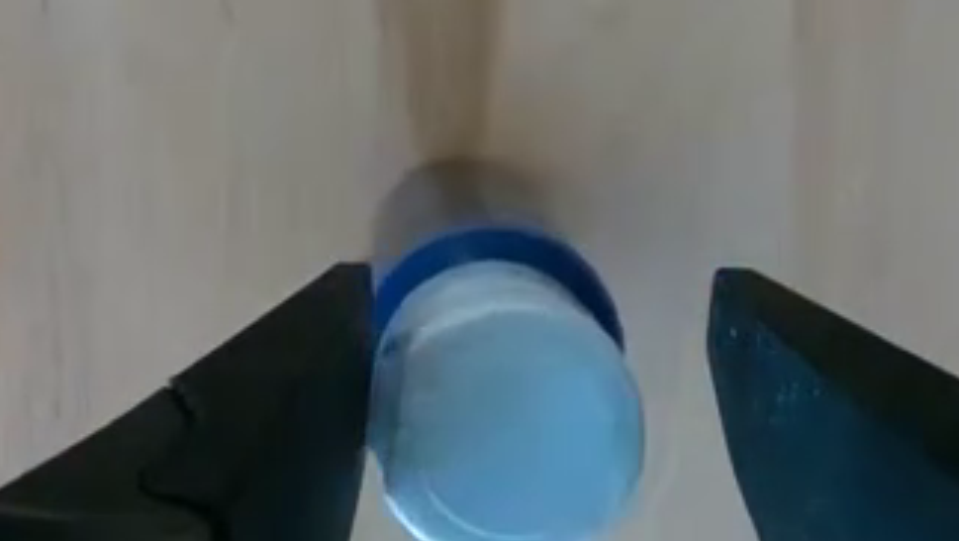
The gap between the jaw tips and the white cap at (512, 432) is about 1.8 centimetres.
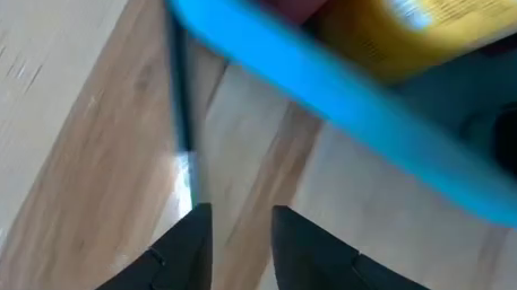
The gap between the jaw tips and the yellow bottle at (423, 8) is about 7.7 centimetres.
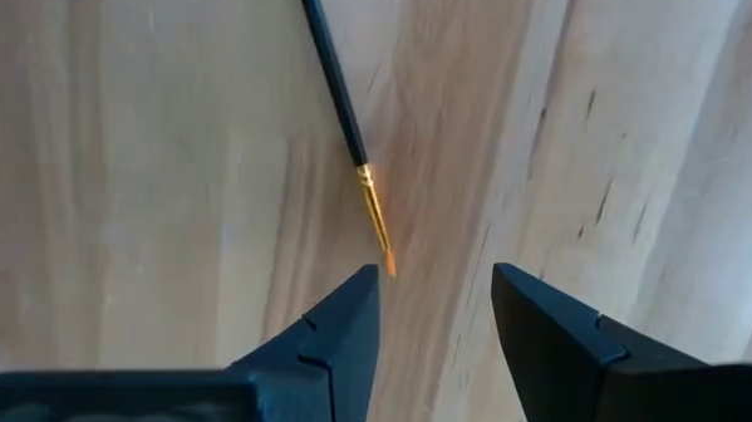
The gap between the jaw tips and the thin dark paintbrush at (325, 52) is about 6.9 centimetres.
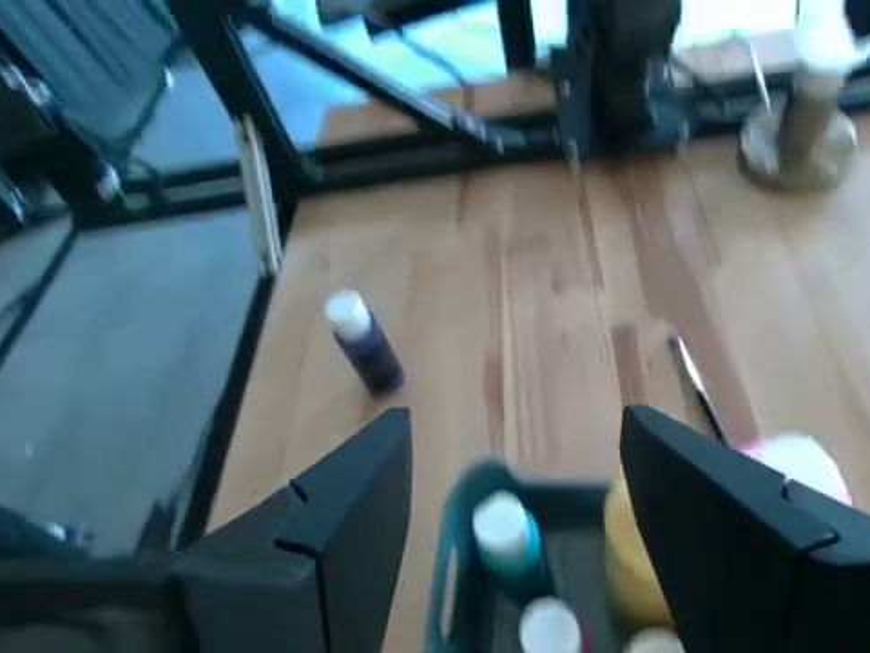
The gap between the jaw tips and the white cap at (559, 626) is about 19.3 centimetres.
